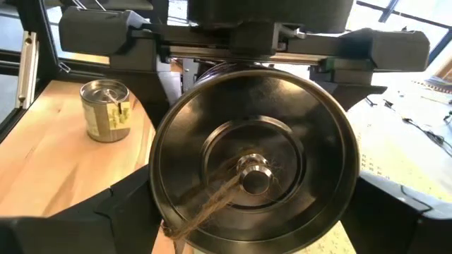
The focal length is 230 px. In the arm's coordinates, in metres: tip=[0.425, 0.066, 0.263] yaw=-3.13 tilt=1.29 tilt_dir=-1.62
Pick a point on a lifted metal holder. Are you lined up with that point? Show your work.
Lifted metal holder: at (251, 166)
Going straight down, the gripper lands at: (252, 165)
Error right in the picture ~ -0.007 m
Error up in the picture ~ -0.022 m
Picture right, in the arm's axes = (cos(yaw), sin(yaw)) = (cos(-3.13), sin(-3.13)) = (-1.000, -0.012)
Picture up, in the arm's axes = (-sin(yaw), cos(yaw)) = (0.012, -1.000)
Move = error right * picture right + error up * picture up = -0.007 * (-1.000, -0.012) + (-0.022) * (0.012, -1.000) = (0.007, 0.022) m
Goal = tip + move = (0.425, 0.066) + (0.007, 0.022) = (0.432, 0.088) m
Distance to move = sqrt(0.007**2 + 0.022**2) = 0.023 m
Lined up (within 0.02 m)? 0.023 >= 0.02, so no
